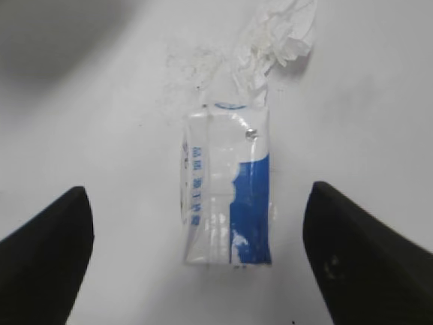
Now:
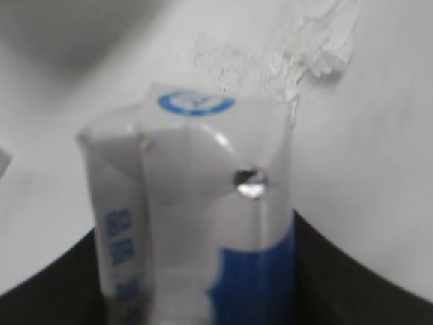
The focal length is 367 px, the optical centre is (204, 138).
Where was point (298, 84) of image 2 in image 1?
[266, 75]
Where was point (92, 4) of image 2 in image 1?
[64, 16]
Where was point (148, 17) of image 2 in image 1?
[120, 25]
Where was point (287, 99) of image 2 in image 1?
[256, 86]
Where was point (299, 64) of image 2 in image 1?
[266, 57]
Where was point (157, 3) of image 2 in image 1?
[128, 11]
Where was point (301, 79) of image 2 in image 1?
[269, 71]
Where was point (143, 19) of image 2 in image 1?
[115, 26]
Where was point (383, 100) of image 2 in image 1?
[346, 85]
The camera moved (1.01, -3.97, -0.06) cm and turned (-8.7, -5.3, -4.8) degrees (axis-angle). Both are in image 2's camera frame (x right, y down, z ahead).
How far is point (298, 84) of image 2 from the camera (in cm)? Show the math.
Match in image 1: (266, 75)
Lens distortion: small
With the camera's turn undone = (266, 75) rotated by (8.7, 5.3, 4.8) degrees = (313, 21)
Shift in y = 21 - 84 = -63 px
Pixels from centre = 21 - 138 = -117 px
Depth = (focal length * move down - pixels from centre * move ahead) / shift = (367 * (-3.97) - (-117) * (-0.06)) / (-63) = (-1456.99 - 7.02) / (-63) = -1464.01 / (-63) = 23.2 cm
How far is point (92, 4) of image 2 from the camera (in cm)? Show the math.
Match in image 1: (64, 16)
Lens distortion: small
With the camera's turn undone = (64, 16) rotated by (8.7, 5.3, 4.8) degrees = (107, -55)
Shift in y = -55 - 4 = -59 px
Pixels from centre = -55 - 138 = -193 px
Depth = (focal length * move down - pixels from centre * move ahead) / shift = (367 * (-3.97) - (-193) * (-0.06)) / (-59) = (-1456.99 - 11.58) / (-59) = -1468.57 / (-59) = 24.9 cm
